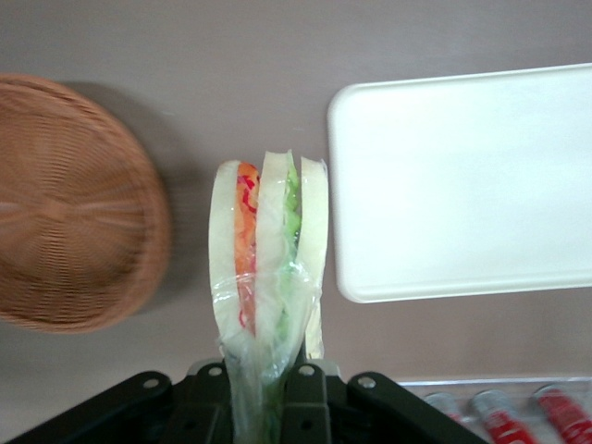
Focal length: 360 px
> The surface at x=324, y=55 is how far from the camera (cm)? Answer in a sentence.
The camera is 38.5 cm from the surface at x=324, y=55.
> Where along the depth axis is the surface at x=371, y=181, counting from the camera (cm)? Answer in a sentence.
The camera is 42.4 cm from the surface at x=371, y=181.
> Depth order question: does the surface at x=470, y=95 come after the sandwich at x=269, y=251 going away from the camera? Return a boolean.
True
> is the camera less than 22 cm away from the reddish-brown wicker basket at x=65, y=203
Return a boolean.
False
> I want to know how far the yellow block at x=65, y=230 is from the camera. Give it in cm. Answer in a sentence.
I don't see the yellow block anywhere in the frame.
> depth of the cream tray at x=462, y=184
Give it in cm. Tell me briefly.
About 42.4 cm from the camera.
